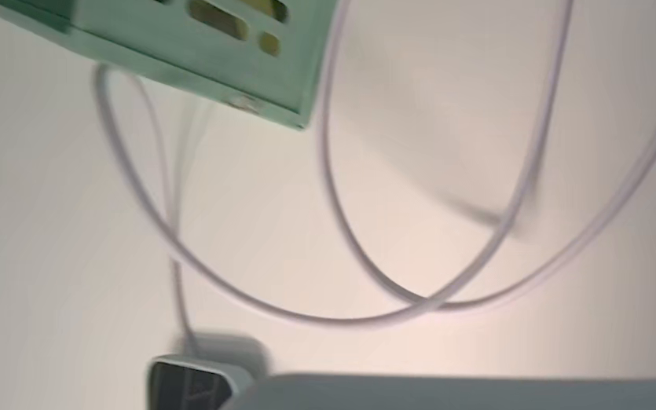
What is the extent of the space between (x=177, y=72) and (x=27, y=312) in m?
0.29

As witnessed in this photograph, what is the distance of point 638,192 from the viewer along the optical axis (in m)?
0.16

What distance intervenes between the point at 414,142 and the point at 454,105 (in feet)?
0.07

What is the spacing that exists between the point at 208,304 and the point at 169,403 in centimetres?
5.1

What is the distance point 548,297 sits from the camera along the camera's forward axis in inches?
6.87

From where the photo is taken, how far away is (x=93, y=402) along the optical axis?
37.1cm

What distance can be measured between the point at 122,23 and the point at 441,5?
109 mm

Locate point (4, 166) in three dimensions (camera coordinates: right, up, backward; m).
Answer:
(-0.214, 0.018, -0.467)

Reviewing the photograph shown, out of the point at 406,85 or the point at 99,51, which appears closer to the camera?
the point at 99,51

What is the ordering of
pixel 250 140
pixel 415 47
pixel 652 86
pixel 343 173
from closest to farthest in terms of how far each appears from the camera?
pixel 652 86 < pixel 415 47 < pixel 343 173 < pixel 250 140

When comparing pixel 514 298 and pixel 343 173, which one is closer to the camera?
pixel 514 298

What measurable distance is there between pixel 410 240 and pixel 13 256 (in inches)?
13.19

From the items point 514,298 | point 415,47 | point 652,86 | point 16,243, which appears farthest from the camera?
point 16,243

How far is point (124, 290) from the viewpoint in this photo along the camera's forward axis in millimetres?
356

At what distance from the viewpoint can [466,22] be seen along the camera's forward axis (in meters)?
0.21

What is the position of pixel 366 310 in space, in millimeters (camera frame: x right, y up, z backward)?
(17, -43, -231)

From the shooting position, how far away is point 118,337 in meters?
0.36

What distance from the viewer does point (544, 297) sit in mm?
176

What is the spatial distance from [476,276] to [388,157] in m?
0.06

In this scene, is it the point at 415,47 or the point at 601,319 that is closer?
the point at 601,319

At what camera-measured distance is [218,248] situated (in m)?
0.30

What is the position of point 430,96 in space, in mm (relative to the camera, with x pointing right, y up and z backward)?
(43, 40, -220)

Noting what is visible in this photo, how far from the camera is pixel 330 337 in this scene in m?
0.24
